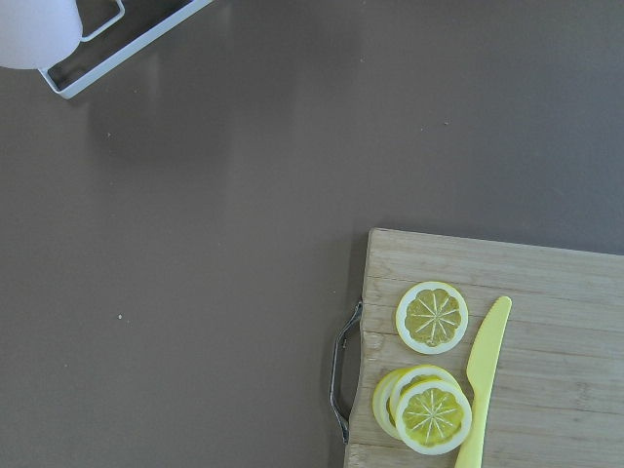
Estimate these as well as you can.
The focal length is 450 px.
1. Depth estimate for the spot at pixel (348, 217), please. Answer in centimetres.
Roughly 38.3 cm.
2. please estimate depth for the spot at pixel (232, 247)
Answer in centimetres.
Roughly 37.8 cm.
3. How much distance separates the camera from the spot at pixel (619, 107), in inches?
Roughly 15.6 in.
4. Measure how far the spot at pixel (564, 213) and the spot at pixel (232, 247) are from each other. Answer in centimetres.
Roughly 28.4 cm.
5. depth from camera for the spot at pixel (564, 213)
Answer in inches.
Roughly 15.3 in.
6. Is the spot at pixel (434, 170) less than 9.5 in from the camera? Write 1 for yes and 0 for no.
0
